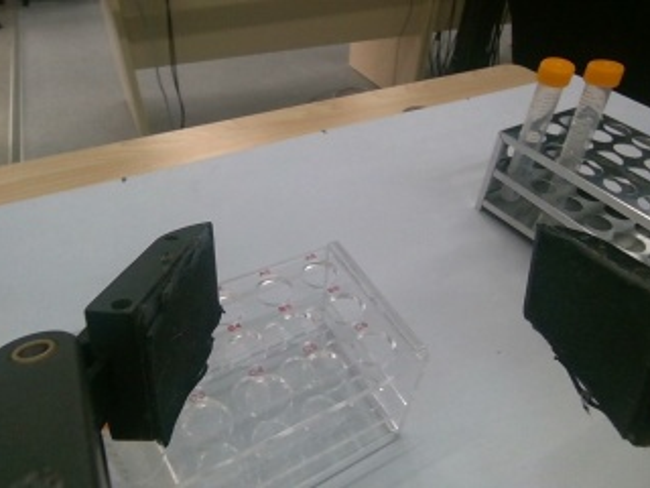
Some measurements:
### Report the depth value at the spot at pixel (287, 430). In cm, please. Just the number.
16

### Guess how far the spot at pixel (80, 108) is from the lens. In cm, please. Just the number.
196

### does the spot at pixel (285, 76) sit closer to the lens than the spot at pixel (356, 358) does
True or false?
false

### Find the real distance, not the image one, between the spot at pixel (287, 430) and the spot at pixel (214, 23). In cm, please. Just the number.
152

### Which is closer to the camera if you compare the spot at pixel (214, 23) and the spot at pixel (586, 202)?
spot at pixel (586, 202)

